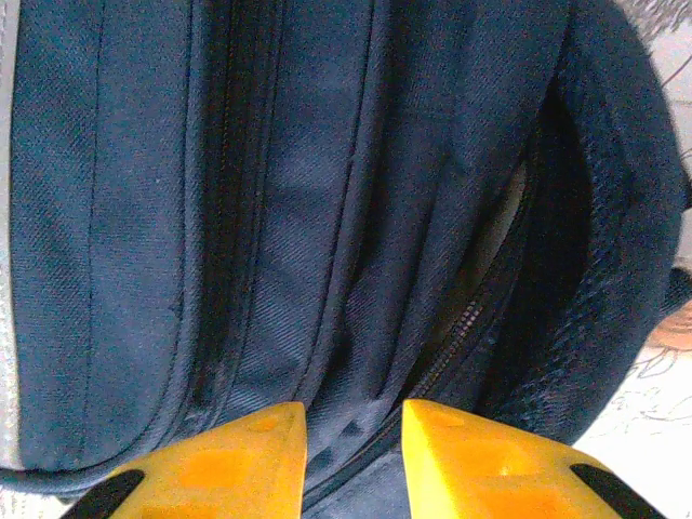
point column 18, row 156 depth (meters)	0.093
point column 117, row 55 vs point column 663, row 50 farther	point column 663, row 50
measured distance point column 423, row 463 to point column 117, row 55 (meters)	0.103
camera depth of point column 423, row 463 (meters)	0.072
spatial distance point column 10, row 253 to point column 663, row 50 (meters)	0.204
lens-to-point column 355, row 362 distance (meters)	0.108
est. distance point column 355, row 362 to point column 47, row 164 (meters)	0.086
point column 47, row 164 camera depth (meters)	0.095
